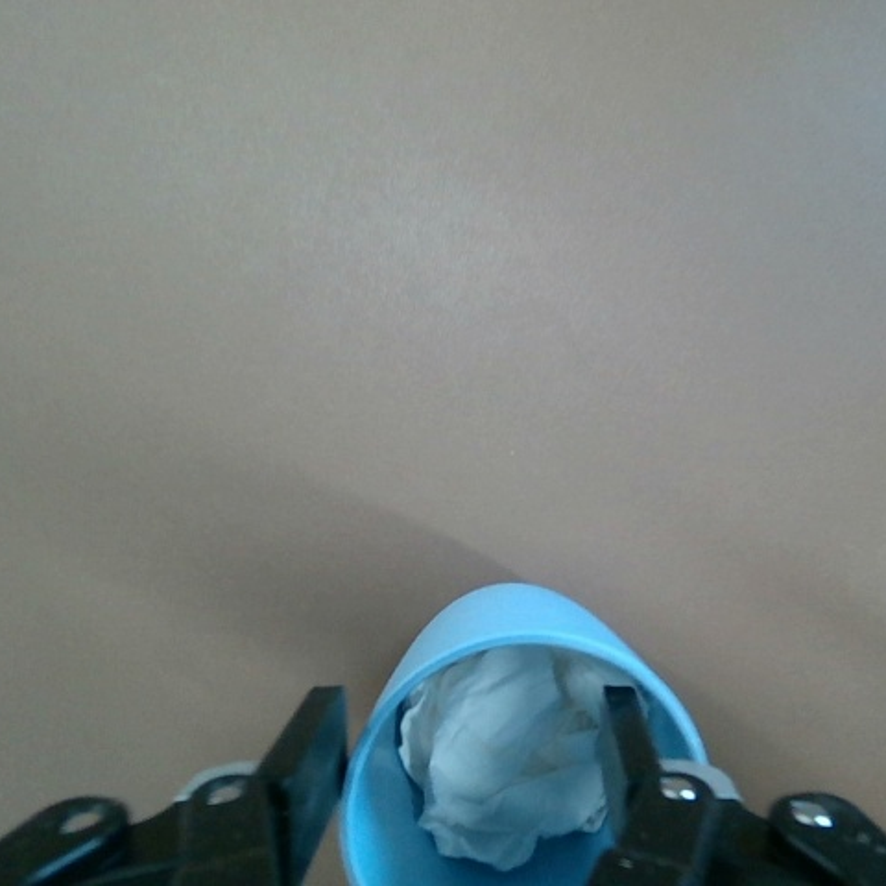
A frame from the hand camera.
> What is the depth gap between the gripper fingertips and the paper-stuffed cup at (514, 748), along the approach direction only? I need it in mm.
18 mm
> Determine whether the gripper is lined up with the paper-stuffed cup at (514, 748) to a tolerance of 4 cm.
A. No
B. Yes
B. Yes
